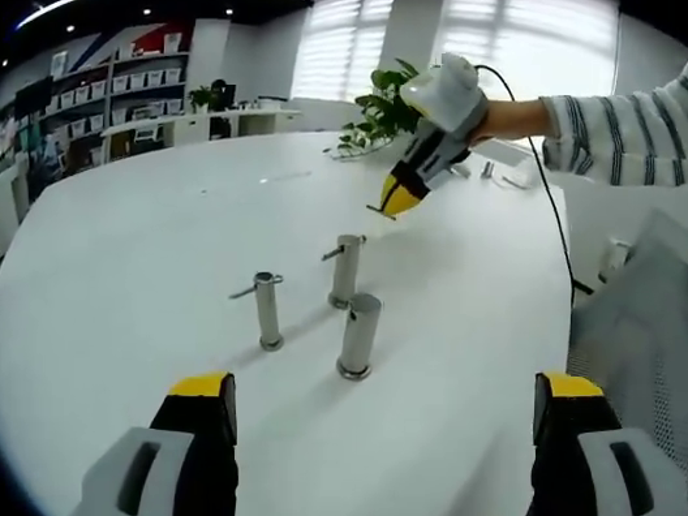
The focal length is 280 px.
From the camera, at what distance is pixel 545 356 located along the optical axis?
203mm

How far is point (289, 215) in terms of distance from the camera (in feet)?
1.312

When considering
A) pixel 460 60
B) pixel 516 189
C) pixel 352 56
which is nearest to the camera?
pixel 460 60

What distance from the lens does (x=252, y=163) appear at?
64.7 centimetres

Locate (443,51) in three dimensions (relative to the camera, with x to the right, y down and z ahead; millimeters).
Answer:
(881, -1999, 1970)

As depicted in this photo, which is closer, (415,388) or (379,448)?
(379,448)

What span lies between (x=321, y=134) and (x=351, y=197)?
2.866 feet

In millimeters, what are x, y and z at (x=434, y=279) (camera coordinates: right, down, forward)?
(103, 25, 302)

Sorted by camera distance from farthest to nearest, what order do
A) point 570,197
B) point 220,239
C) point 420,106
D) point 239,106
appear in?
1. point 239,106
2. point 570,197
3. point 220,239
4. point 420,106

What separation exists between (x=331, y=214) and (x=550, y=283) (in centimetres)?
35.1

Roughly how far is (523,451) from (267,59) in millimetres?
5511

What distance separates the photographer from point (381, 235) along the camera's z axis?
38.1 cm

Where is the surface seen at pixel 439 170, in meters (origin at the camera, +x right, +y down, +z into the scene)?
(0.099, -0.093, 0.267)

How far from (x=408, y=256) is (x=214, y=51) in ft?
18.322

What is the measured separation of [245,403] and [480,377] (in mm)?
178

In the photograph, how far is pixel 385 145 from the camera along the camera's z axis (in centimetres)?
85.9

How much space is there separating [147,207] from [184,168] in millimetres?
248

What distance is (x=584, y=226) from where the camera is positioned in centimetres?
159.6

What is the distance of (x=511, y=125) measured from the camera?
0.725ft

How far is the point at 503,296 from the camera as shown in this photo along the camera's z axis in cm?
28.5

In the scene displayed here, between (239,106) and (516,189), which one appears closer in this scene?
(516,189)

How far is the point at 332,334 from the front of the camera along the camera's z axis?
21.9 cm

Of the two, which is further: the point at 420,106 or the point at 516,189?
the point at 516,189
